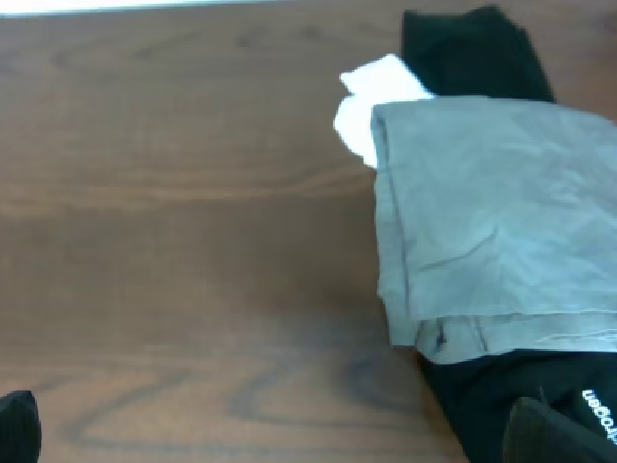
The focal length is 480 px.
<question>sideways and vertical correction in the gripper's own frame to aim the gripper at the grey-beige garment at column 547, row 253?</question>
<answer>22.0 cm right, then 8.1 cm down</answer>
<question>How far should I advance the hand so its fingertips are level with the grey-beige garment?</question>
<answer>27.8 cm</answer>
